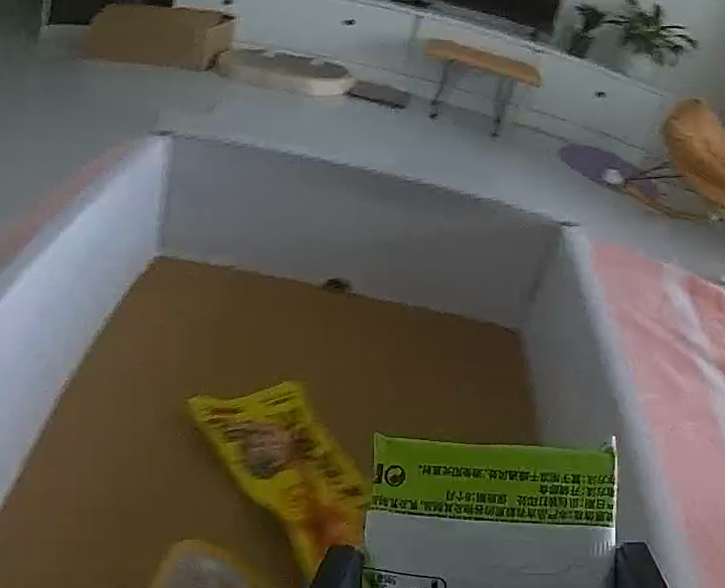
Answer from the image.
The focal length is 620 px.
Query: The spot at pixel (600, 19) is how far from the camera? Answer in a sentence.
Result: I'd estimate 2.56 metres.
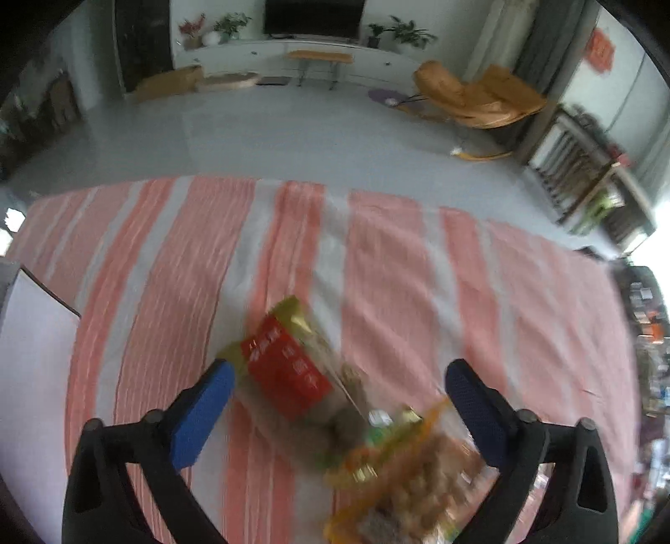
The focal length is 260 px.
Query: The spot at pixel (266, 467) is how far from the camera? Answer in a sentence.
Result: I'd estimate 0.14 metres.
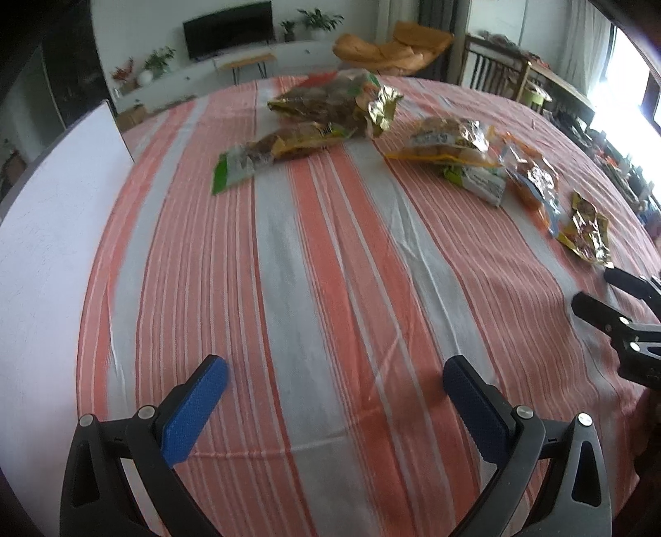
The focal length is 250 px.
Query: The spot at pixel (318, 424) is how far from the camera? Answer in a sentence.
Result: I'd estimate 0.10 metres.
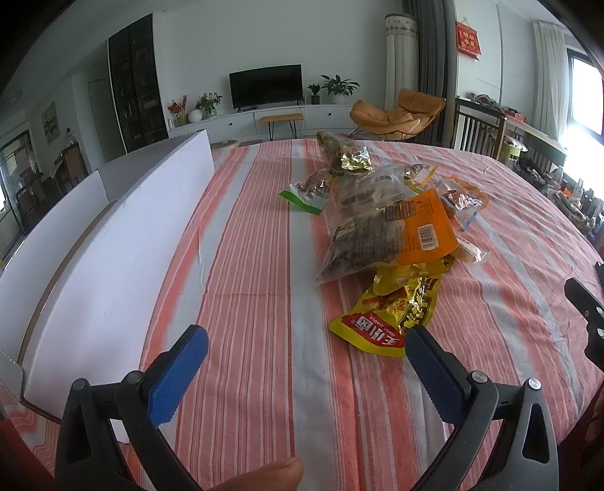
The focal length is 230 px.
Query: The spot at pixel (285, 213) is how far from the camera? Answer in a sentence.
Result: I'd estimate 0.30 metres.
